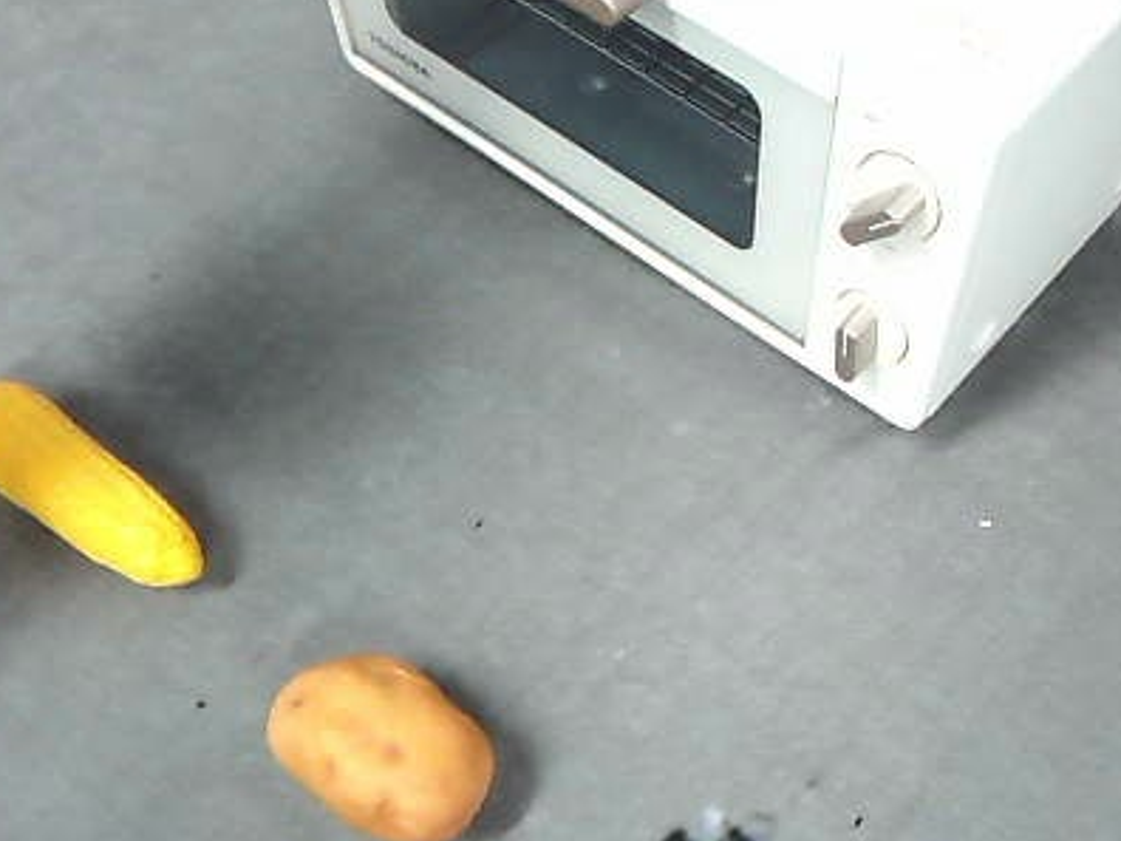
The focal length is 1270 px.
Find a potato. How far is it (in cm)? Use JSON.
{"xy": [380, 748], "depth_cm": 47.7}
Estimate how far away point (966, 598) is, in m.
0.57
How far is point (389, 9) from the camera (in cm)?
61.0
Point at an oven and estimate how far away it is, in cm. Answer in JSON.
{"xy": [915, 109], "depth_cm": 43.9}
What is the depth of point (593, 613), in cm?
56.4
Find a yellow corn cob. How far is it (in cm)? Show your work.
Position in the image: (75, 485)
Edges: (49, 527), (112, 454)
Size in the image = sqrt((112 - 49)**2 + (527 - 454)**2) = 96 px
Real size ~ 4.0 cm
Depth = focal length * real size / size in the image = 1270 * 4.0 / 96 = 52.9 cm
